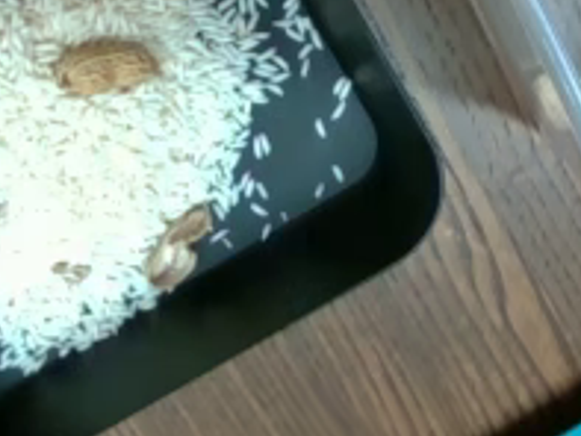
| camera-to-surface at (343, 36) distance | 27.3 centimetres |
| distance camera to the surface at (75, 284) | 29.2 centimetres |
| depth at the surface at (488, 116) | 29.3 centimetres |
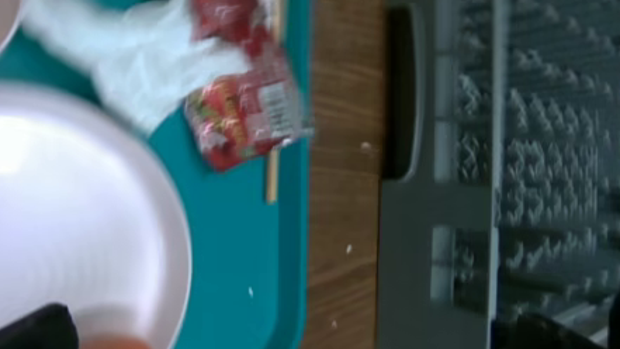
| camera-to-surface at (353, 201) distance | 38.8 centimetres |
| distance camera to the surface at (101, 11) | 25.0 centimetres |
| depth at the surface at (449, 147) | 36.9 centimetres |
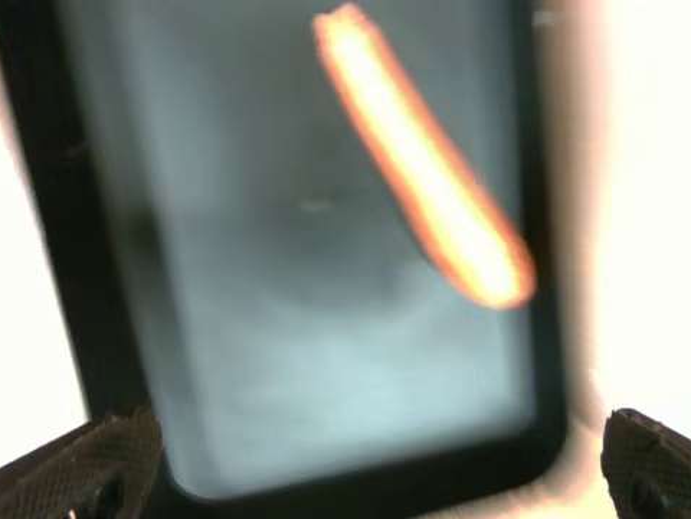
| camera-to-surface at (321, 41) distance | 19.9 centimetres |
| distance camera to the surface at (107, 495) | 8.4 centimetres |
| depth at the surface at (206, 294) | 20.8 centimetres |
